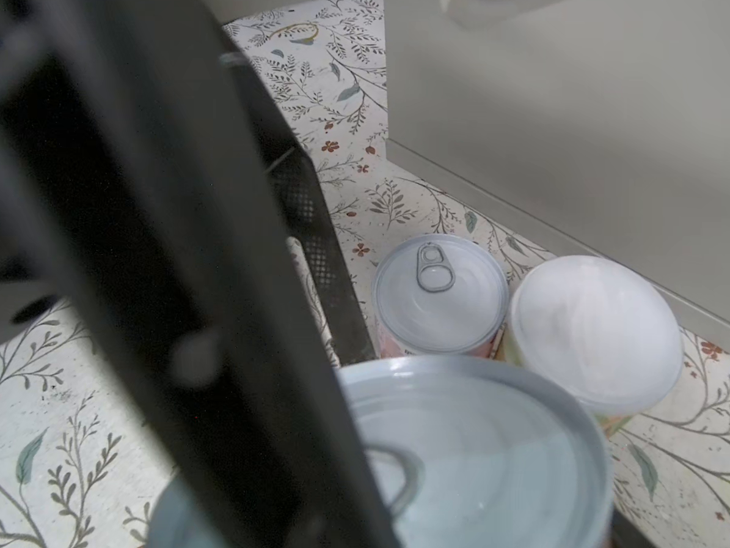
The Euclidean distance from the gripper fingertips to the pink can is 0.141 meters.
